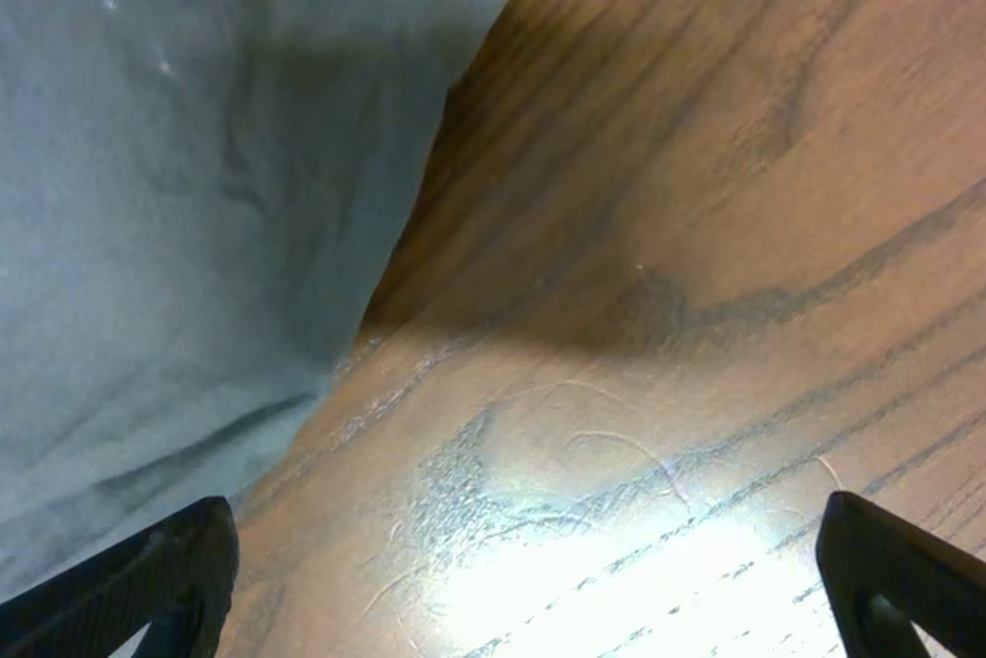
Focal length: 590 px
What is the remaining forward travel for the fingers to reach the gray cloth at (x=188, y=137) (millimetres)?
87mm
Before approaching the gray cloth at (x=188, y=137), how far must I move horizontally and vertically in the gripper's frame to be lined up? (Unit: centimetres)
left by 8.7cm, up by 5.2cm
